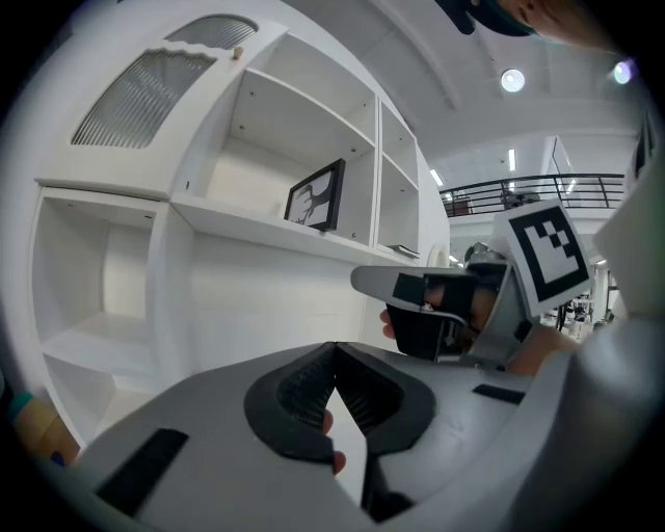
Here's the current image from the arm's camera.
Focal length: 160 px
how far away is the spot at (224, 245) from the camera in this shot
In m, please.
0.384

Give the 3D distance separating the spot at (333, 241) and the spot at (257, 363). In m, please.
0.262

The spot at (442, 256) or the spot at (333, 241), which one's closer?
spot at (333, 241)

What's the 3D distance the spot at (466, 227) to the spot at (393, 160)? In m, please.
3.345

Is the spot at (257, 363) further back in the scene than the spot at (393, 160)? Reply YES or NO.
NO.

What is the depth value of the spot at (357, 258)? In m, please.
0.520

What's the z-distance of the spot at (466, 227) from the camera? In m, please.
2.776

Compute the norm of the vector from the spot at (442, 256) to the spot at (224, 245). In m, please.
1.777

